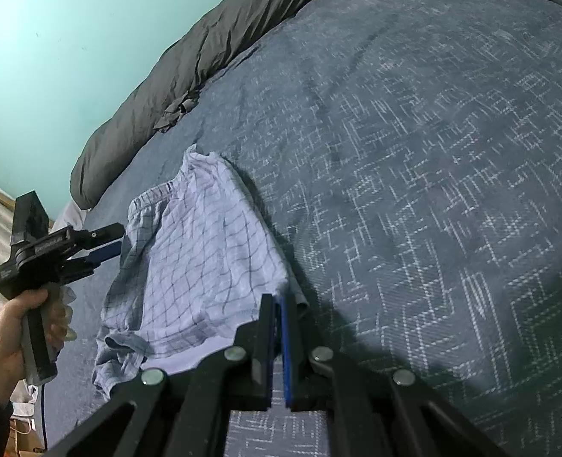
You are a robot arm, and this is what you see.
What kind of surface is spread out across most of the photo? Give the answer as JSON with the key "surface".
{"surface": "dark blue-grey quilted bedspread"}

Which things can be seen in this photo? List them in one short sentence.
There is a pale checked garment, a dark quilted bedspread, a rolled grey fabric bundle, a black gripper, and a hand holding a black device.

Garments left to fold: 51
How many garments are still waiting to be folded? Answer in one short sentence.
There are 51 garments left to fold.

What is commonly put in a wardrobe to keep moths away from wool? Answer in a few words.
Cedar blocks or mothballs

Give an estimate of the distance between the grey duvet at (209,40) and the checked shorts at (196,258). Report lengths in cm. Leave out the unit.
72.5

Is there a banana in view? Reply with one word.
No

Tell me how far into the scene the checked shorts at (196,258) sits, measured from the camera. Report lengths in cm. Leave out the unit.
21.0

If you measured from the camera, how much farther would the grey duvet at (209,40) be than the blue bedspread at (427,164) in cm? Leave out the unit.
49.4

